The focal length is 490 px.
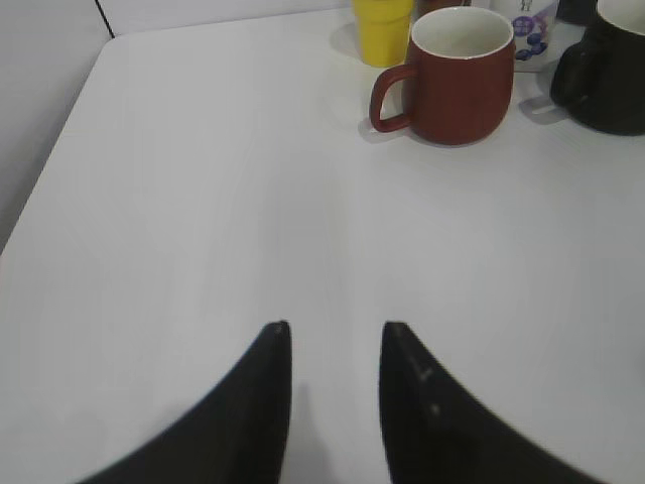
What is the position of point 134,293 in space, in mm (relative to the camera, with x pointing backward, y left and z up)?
(-354, 133, -49)

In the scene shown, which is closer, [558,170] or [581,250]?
[581,250]

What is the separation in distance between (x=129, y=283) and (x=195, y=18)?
1.268 ft

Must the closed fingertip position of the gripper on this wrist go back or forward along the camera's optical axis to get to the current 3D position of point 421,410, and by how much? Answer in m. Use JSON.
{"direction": "back", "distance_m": 0.040}

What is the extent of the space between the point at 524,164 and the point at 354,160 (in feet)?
0.45

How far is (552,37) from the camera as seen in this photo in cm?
50.5

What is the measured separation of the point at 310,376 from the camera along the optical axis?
0.30 m

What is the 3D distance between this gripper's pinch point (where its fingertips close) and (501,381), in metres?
0.20

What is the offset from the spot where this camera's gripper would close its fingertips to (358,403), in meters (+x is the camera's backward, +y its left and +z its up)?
(-0.165, -0.018, -0.067)

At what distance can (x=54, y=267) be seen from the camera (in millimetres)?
378

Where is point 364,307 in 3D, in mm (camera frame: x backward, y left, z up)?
(-326, -27, -54)

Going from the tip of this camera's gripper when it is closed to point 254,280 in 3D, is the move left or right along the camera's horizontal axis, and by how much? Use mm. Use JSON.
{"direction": "left", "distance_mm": 51}

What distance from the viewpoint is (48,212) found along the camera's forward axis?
419 mm

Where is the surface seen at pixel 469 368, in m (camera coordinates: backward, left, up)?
(-0.292, -0.086, -0.084)

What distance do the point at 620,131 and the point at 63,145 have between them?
49.3cm

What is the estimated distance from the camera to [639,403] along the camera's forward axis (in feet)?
0.88

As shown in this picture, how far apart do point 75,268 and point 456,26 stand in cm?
35.7

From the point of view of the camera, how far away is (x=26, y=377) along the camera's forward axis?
12.57 inches

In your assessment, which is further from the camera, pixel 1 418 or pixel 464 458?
pixel 1 418

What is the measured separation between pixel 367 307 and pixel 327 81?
0.884 ft

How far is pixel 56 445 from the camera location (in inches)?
11.36

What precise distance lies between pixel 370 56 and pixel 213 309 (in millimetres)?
309

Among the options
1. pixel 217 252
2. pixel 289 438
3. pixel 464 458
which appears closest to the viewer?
pixel 464 458

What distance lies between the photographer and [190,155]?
1.474 feet

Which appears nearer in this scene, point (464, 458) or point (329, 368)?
point (464, 458)

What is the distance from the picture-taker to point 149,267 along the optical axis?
0.37 m

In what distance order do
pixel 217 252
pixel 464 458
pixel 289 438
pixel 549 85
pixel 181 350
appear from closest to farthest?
pixel 464 458, pixel 289 438, pixel 181 350, pixel 217 252, pixel 549 85
